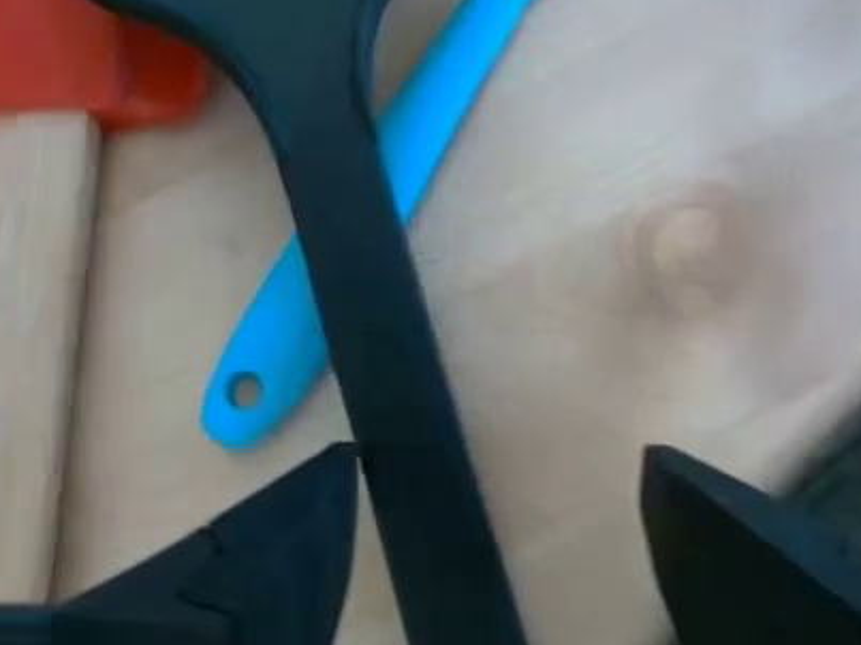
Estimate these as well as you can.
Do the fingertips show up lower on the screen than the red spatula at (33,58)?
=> Yes
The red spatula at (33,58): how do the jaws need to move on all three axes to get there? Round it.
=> Left by 0.09 m, up by 0.06 m, forward by 0.05 m
